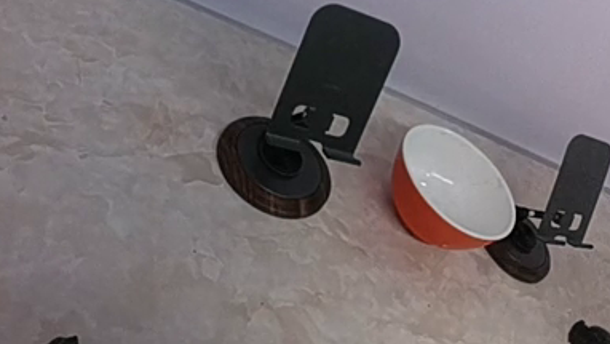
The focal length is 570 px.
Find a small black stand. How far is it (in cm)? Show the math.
Pixel: (270, 162)
Edges: (248, 203), (387, 23)
Apparent size = sqrt((387 - 248)^2 + (203 - 23)^2) = 227 px
Actual size: about 15.2 cm
Distance from the camera = focal length * actual size / apparent size = 570 * 15.2 / 227 = 38.2 cm
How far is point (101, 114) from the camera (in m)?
0.366
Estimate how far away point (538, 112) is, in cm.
67.3
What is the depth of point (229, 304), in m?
0.315
